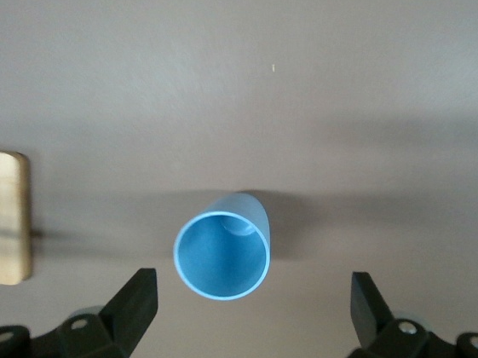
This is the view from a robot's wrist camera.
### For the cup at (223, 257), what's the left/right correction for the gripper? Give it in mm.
Best guess: 43 mm left.

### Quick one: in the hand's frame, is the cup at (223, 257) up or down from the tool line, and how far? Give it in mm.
The gripper should go 48 mm down.

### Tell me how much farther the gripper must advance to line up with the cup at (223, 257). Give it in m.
0.170 m.

